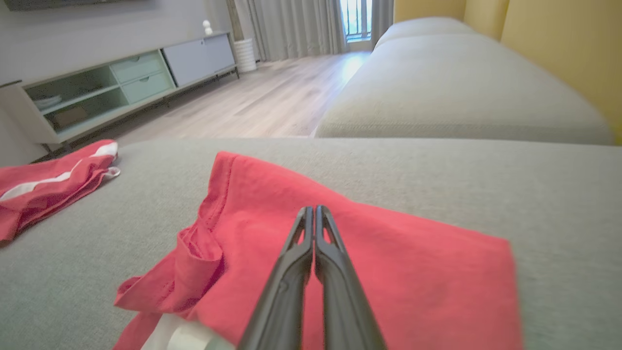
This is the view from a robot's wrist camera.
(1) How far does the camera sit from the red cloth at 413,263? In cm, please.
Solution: 13.5
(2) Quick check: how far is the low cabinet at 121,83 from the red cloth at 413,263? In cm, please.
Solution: 226.6
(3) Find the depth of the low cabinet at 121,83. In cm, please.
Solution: 167.8
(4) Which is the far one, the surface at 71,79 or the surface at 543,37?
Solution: surface at 71,79
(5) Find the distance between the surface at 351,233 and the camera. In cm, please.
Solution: 14.8
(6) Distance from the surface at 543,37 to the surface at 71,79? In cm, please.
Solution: 256.6
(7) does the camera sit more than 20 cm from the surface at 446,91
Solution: yep
